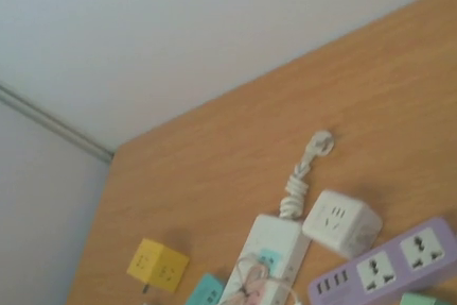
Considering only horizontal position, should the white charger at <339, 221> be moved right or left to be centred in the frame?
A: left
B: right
A
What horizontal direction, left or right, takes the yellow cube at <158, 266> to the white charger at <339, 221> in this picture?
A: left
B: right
B
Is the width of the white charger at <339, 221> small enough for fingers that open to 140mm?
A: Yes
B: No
A
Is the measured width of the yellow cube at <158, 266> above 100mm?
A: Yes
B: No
B
